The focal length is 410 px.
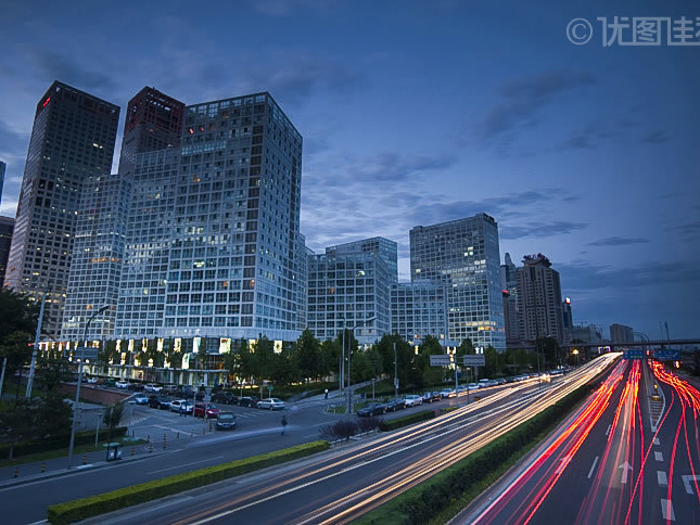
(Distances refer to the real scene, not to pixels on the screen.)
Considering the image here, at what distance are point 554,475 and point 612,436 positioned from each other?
15.1m

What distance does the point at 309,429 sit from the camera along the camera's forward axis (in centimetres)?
4255

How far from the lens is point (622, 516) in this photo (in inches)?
692

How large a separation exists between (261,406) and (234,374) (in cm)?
1954

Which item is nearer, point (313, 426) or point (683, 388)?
point (313, 426)

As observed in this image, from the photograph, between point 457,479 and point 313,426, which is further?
point 313,426

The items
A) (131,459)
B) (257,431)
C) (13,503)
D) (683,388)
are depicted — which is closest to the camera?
(13,503)

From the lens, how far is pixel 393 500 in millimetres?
15757

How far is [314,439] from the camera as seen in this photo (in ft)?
119

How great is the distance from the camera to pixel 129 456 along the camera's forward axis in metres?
32.0

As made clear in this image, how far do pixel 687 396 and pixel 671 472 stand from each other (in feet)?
168

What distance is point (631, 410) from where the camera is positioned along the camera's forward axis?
159 ft

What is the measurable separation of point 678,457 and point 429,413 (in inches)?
933

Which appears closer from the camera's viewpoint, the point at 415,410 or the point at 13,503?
the point at 13,503

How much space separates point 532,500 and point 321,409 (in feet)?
142

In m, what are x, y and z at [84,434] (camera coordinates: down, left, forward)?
(15.48, 23.81, 37.26)

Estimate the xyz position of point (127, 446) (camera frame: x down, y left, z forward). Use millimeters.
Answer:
(15839, 19054, 35583)

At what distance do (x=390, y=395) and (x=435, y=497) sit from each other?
59227 mm

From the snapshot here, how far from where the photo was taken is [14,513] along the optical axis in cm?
1963

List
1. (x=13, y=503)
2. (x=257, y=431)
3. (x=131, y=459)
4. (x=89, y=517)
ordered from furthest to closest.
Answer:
(x=257, y=431), (x=131, y=459), (x=13, y=503), (x=89, y=517)

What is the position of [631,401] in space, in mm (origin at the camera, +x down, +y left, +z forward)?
(19408, -38998, 56291)

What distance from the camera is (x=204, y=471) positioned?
22.9 m

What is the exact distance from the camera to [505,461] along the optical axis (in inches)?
983
